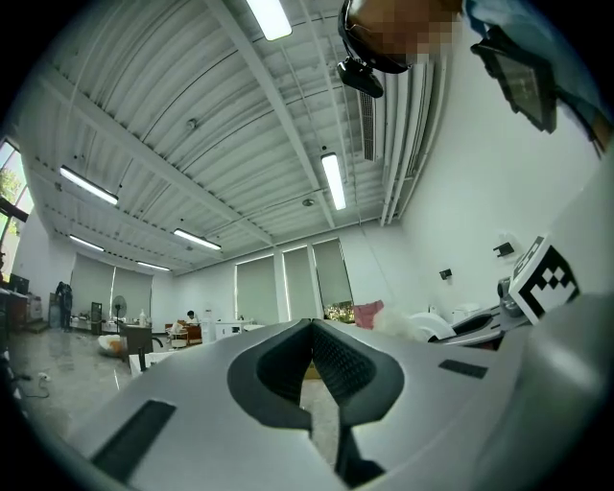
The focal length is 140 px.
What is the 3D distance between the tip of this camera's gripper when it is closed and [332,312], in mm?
3707

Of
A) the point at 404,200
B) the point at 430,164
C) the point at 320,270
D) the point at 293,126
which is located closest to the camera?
the point at 293,126

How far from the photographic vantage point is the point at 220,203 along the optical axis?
238.8 cm

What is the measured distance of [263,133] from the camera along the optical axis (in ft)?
4.872

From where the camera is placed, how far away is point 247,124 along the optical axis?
4.362 feet

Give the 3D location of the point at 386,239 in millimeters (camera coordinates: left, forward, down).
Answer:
(-1880, 3349, -190)

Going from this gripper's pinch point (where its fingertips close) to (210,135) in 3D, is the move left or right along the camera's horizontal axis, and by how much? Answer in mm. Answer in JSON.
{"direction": "left", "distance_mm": 1234}

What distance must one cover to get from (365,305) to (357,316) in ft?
1.068

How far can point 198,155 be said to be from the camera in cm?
150.6

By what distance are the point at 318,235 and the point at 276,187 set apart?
6.396 ft

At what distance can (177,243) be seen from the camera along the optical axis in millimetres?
2979

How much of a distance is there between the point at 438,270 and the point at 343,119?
110.22 inches

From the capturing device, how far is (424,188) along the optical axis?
1980 millimetres

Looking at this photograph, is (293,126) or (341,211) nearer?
(293,126)

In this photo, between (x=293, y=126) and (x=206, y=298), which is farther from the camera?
(x=206, y=298)

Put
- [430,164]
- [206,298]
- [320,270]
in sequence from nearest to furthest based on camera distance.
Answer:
[430,164], [320,270], [206,298]

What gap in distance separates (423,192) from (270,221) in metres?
3.179

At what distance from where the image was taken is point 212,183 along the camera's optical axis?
2.017 m

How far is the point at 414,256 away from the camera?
114.25 inches

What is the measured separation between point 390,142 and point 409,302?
122.69 inches

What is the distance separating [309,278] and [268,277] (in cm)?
124.6

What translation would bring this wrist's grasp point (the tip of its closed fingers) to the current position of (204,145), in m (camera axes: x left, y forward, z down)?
(1.369, 1.297, -1.373)

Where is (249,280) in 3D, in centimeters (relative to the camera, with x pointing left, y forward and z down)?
(186.2, 425.1, 104.4)

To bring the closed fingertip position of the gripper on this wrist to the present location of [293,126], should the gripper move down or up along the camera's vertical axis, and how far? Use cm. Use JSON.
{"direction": "up", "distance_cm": 136.0}

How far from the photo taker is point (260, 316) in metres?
3.778

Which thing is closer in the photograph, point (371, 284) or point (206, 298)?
point (371, 284)

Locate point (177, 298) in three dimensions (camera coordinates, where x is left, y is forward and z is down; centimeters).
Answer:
(590.2, 496.3, 232.2)
